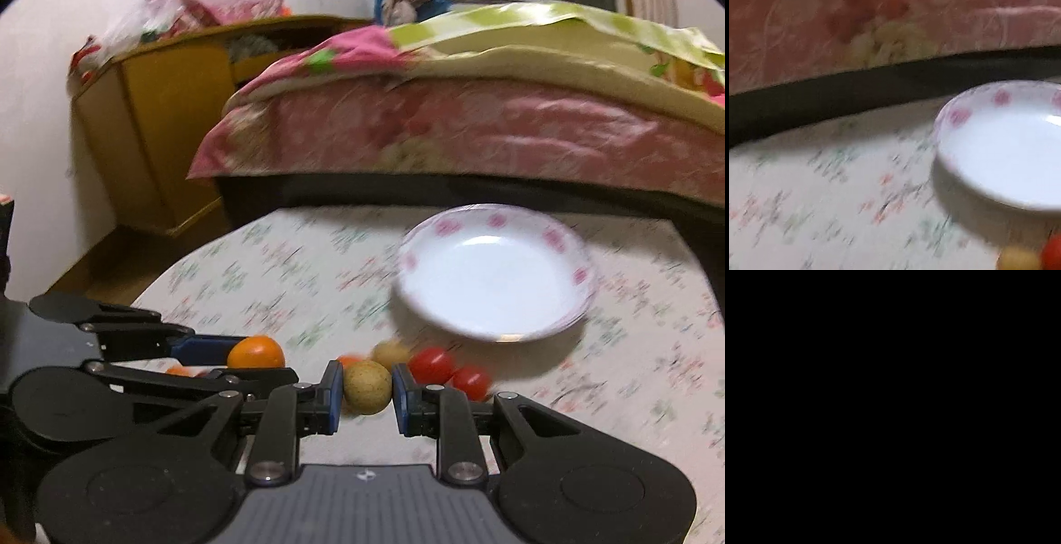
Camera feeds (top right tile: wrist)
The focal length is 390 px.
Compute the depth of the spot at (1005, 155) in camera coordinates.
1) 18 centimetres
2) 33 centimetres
2) 33 centimetres
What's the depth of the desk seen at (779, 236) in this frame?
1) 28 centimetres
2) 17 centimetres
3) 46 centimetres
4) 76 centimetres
1) 28 centimetres
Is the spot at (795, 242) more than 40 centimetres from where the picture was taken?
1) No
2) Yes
1) No
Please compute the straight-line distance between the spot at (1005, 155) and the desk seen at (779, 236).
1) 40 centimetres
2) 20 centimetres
2) 20 centimetres
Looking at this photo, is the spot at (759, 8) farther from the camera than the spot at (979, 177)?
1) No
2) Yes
2) Yes
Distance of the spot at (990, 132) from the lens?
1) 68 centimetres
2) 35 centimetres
2) 35 centimetres
